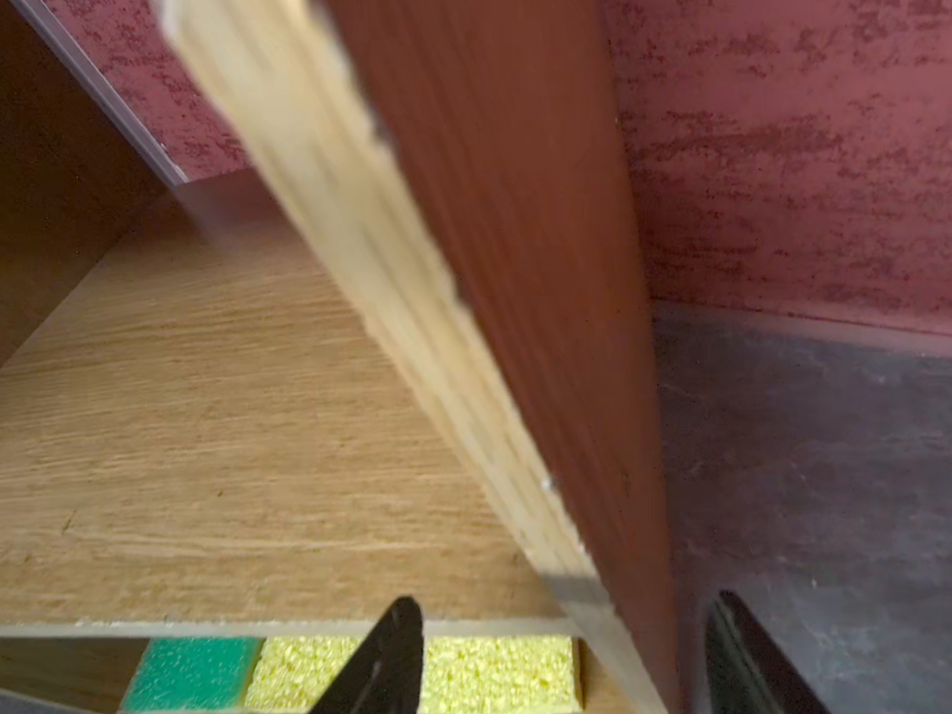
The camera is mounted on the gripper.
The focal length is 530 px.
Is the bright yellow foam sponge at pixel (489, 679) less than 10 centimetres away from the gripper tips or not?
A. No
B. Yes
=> A. No
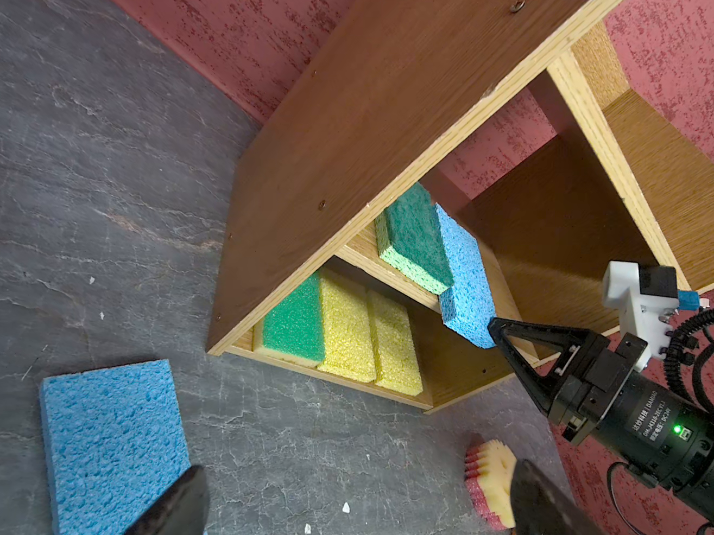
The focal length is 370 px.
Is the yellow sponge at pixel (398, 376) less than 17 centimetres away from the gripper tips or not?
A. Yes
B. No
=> B. No
